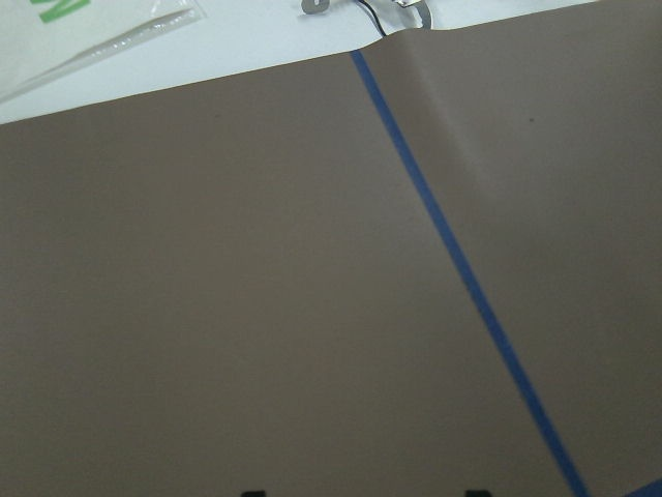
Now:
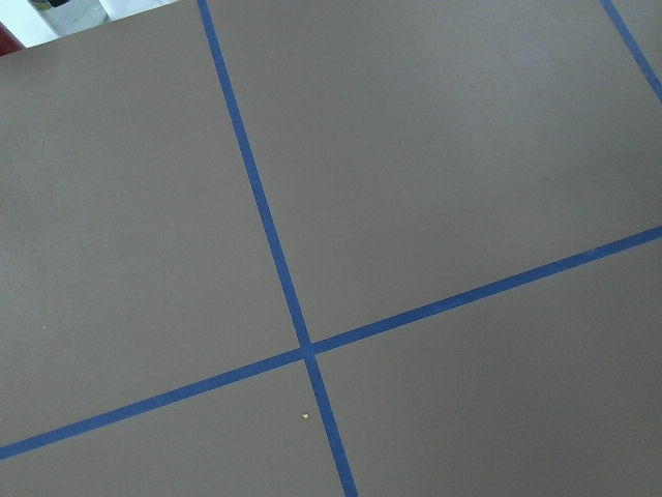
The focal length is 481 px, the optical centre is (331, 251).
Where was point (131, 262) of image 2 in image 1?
out of view
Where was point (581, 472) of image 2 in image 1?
out of view
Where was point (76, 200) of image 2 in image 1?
out of view
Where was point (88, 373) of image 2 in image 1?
out of view
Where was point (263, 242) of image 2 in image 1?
out of view
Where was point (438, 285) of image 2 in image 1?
out of view
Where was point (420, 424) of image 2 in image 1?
out of view
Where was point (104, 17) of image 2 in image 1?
out of view
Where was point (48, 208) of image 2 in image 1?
out of view
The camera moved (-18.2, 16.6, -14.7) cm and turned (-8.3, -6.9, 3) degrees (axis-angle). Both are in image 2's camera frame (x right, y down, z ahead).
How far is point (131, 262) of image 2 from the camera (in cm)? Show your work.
Same point in image 1: out of view, so can't triangulate
Depth by eye ≈ 44.7 cm
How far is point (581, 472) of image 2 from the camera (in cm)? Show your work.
Same point in image 1: out of view, so can't triangulate
Depth by eye ≈ 38.0 cm
